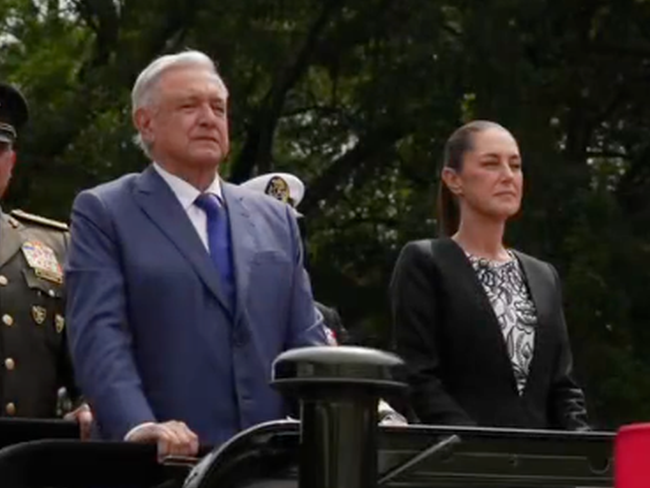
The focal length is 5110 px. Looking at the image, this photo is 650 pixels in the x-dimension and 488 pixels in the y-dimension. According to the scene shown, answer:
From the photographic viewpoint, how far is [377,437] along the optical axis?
6.46 metres

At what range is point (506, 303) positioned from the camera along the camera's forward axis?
35.8 feet

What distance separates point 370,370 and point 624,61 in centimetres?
3876

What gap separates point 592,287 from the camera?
40.1 meters

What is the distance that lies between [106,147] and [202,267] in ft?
105

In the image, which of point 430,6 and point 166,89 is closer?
point 166,89

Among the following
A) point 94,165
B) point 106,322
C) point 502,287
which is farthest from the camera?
point 94,165

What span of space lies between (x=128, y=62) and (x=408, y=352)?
31270 millimetres

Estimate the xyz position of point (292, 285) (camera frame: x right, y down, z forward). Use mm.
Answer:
(-60, 77, 9438)

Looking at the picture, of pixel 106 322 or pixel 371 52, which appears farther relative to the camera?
pixel 371 52

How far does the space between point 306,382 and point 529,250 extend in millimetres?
34116

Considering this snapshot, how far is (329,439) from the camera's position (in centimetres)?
630

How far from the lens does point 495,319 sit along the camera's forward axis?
425 inches

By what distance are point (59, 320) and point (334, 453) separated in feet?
17.2

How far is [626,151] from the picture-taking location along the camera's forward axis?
45.8 metres

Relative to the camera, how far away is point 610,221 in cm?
4088

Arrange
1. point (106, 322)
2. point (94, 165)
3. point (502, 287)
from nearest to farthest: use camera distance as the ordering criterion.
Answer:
point (106, 322)
point (502, 287)
point (94, 165)

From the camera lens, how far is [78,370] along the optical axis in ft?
29.5

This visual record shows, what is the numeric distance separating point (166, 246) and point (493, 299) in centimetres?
181

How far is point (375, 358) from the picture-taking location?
6.26 m

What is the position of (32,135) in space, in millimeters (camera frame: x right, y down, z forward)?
(-2363, -878, 41304)

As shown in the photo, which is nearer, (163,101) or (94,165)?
(163,101)

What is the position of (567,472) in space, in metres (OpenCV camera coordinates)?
(0.34, 0.32, 7.11)
